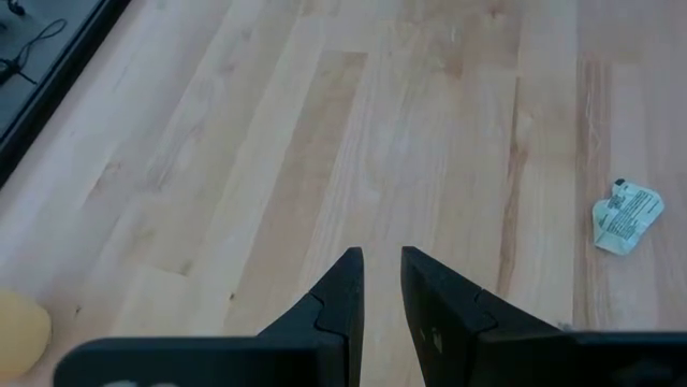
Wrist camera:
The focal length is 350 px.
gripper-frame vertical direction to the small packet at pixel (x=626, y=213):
down
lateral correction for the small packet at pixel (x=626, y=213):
right 17.9 cm
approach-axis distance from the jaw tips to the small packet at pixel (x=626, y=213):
11.9 cm
